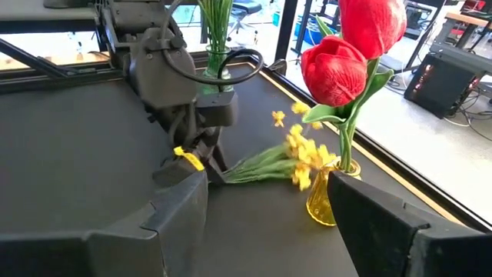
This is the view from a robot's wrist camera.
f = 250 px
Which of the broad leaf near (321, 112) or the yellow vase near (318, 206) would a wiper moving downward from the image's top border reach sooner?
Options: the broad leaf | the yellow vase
the broad leaf
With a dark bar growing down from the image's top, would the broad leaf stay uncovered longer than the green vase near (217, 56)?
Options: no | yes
yes
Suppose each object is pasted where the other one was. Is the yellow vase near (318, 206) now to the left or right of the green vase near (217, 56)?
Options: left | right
left
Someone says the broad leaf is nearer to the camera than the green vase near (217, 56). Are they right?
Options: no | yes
yes
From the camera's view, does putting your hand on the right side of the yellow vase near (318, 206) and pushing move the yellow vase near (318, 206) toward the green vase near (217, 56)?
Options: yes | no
yes
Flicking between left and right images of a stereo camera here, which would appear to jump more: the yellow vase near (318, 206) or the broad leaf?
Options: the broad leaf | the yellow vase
the broad leaf
